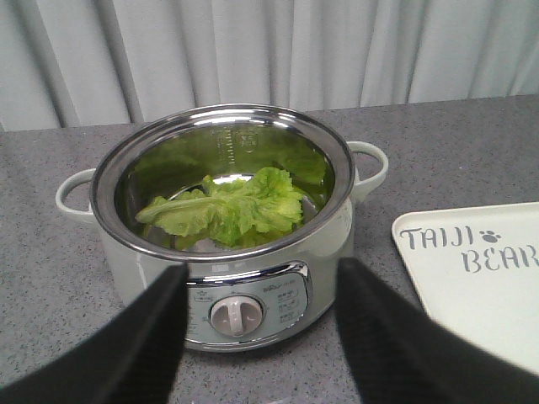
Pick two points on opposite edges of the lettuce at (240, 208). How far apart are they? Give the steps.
Real span ≈ 15.5 cm
Edge pixels: (147, 223), (300, 200)
Apparent span = sqrt((300 - 147)^2 + (223 - 200)^2) = 155 px
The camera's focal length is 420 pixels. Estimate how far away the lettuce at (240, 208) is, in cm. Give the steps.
Distance from the camera = focal length * real span / apparent span = 420 * 15.5 / 155 = 42.0 cm
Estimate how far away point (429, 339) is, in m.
0.08
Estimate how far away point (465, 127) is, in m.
0.66
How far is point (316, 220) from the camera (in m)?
0.32
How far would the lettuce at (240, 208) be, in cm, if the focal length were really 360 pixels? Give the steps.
Distance from the camera = focal length * real span / apparent span = 360 * 15.5 / 155 = 36.0 cm
